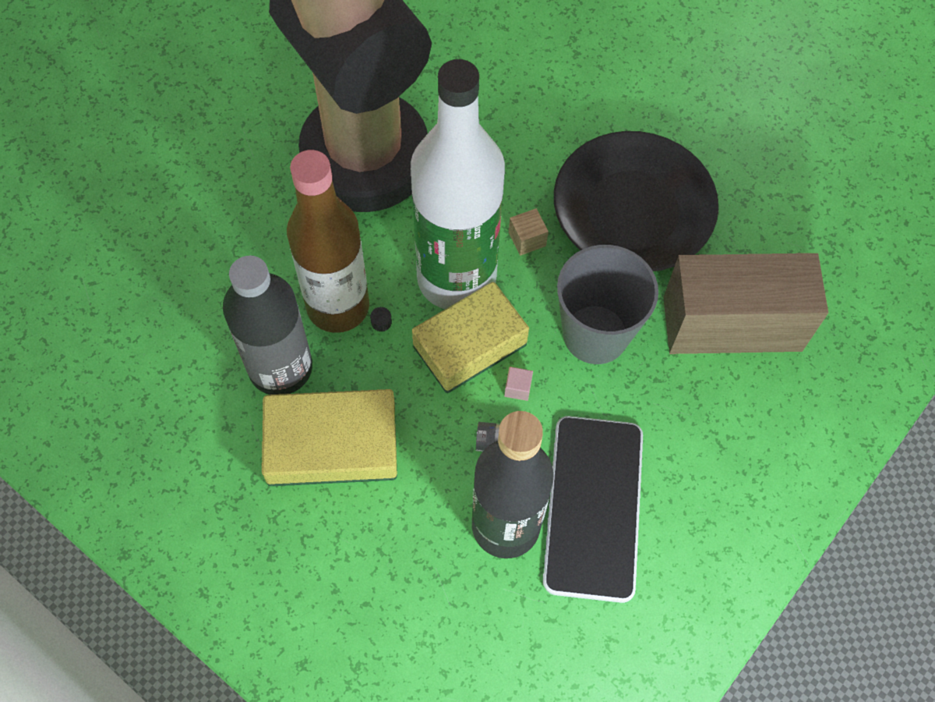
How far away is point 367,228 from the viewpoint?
43.77 inches

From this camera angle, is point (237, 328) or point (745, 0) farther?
point (745, 0)

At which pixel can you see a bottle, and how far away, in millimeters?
(512, 488), 832 millimeters

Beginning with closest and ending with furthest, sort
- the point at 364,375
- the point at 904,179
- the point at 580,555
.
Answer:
the point at 580,555 < the point at 364,375 < the point at 904,179

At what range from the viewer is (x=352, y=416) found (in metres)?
0.995

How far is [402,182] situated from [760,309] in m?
0.356

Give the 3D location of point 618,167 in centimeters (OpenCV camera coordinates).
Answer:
(15.0, -18.3, 113.8)

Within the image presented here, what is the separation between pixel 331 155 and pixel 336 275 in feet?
0.598

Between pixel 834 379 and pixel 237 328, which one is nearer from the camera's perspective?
pixel 237 328

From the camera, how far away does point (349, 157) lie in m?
1.080

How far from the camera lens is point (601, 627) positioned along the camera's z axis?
3.135ft

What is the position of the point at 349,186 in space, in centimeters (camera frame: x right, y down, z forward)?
(-11.3, -15.7, 109.1)

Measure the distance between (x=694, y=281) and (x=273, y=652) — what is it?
47.8 cm

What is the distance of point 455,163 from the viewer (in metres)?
0.880

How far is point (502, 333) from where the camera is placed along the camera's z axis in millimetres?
1025

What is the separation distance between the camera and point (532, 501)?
2.784 feet

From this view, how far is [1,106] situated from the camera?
116.6 centimetres

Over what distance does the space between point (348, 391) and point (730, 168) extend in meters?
0.451
